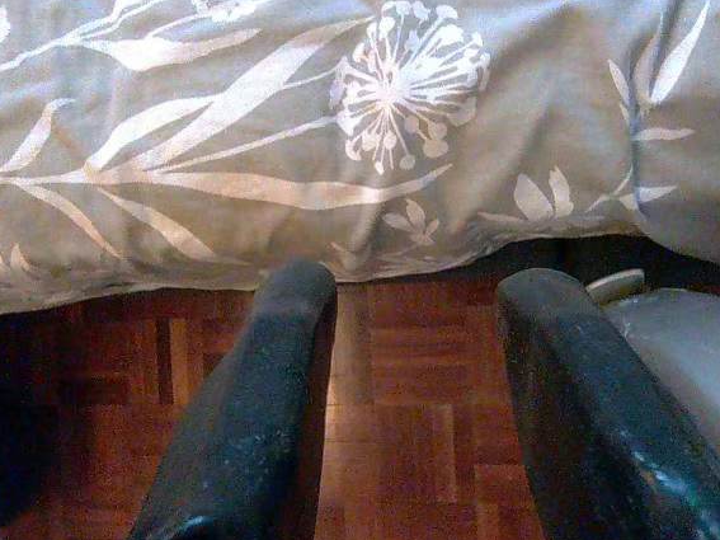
**Question:** Please compute the straight-line distance between pixel (46, 228) and the wooden floor at (376, 427). Tell me briefly.
**Answer:** I'd say 51.9 cm.

**Question:** Is pixel (343, 398) in excess of 200 cm from the lens?
**Answer:** No

**Question:** Which is the more distant of pixel (572, 37) and pixel (399, 408)? Tell me briefly.
**Answer:** Pixel (399, 408) is further away.

**Question:** Estimate depth: the wooden floor at (376, 427). Tell me briefly.
**Answer:** Looks like 71.6 cm.

**Question:** What depth does the camera see pixel (328, 207) at? Tell me briefly.
**Answer:** 26.9 cm from the camera.

**Question:** At what distance from the camera does pixel (174, 192) appear? Tell me briefly.
**Answer:** I'd estimate 28.1 cm.

**Question:** So is pixel (46, 228) further from the camera than 70 cm, would you say?
**Answer:** No

